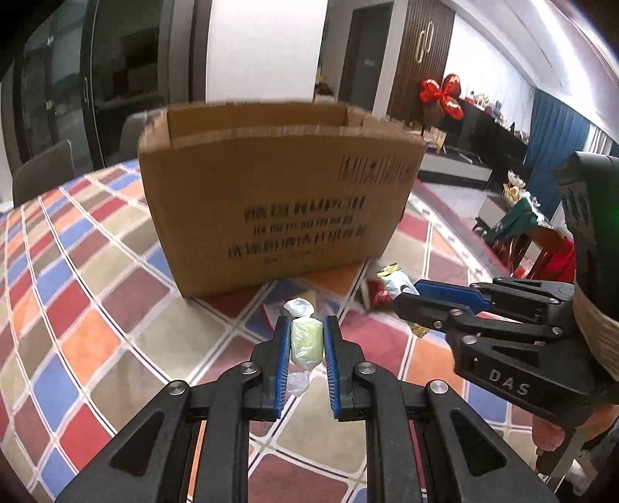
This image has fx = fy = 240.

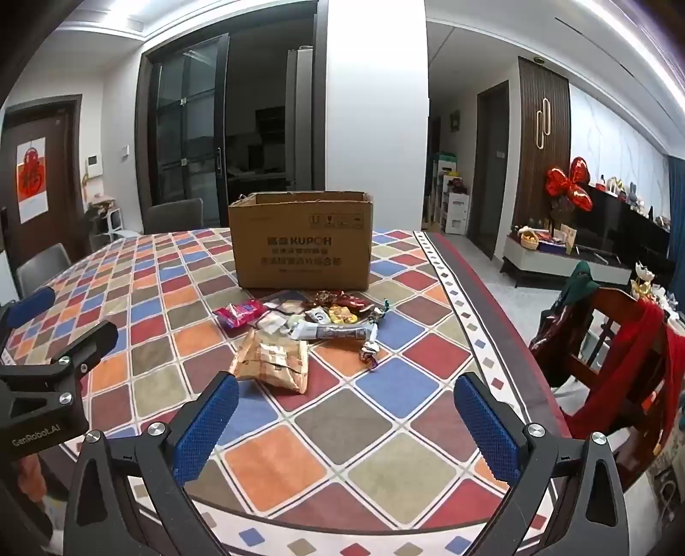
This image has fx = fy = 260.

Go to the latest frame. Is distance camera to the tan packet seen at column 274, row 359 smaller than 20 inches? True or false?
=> True.
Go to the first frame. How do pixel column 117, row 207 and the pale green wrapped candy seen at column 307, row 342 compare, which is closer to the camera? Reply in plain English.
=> The pale green wrapped candy seen at column 307, row 342, I think.
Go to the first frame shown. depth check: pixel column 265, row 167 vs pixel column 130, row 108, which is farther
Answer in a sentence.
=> Pixel column 130, row 108 is more distant.
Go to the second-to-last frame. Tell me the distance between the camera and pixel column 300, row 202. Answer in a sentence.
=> Pixel column 300, row 202 sits about 6.8 inches away.
